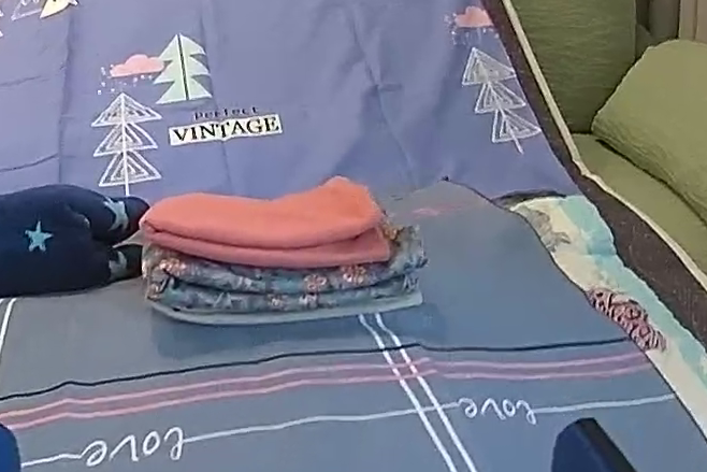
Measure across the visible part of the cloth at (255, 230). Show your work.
True size ≈ 18.0 cm
Endpoints: (149, 242), (382, 216)
Size in pixels = √((382 − 149)² + (242 − 216)²) = 234 px
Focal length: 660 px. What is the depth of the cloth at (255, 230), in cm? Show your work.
Distance from the camera = focal length × true size ÷ size in pixels = 660 × 18.0 ÷ 234 = 50.8 cm
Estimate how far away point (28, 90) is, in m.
1.024
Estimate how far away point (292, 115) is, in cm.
100.2
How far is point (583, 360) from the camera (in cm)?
50.8
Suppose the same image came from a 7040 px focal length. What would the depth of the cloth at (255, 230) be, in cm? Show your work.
Distance from the camera = focal length × true size ÷ size in pixels = 7040 × 18.0 ÷ 234 = 541.5 cm
